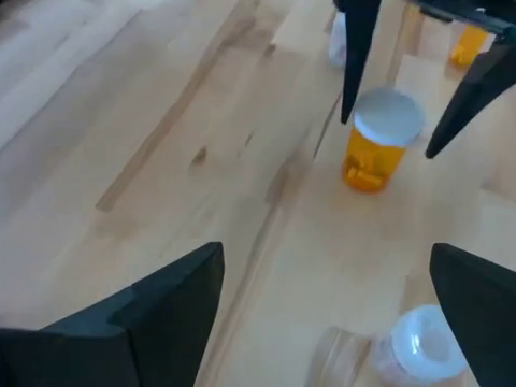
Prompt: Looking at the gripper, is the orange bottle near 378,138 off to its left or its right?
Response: Right, judging by the image.

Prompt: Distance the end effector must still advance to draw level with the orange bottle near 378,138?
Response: Roughly 4.5 inches.

